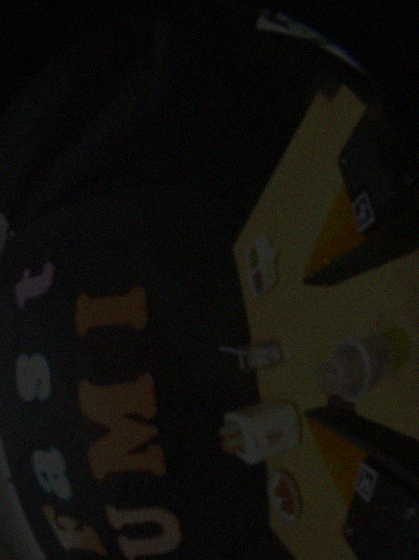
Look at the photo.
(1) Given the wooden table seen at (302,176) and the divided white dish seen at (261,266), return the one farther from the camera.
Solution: the divided white dish
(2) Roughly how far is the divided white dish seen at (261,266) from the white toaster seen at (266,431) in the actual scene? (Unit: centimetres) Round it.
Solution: about 42 centimeters
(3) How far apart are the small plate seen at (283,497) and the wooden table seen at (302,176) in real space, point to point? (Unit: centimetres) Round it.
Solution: about 82 centimeters
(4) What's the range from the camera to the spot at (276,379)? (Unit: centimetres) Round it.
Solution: about 60 centimeters
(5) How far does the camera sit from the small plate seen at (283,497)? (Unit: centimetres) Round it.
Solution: about 43 centimeters
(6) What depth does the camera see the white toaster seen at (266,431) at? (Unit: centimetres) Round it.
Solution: about 43 centimeters
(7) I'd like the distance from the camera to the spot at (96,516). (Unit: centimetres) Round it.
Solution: about 44 centimeters
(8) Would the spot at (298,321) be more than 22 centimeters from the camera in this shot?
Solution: yes
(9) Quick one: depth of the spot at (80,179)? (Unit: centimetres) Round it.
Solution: about 79 centimeters
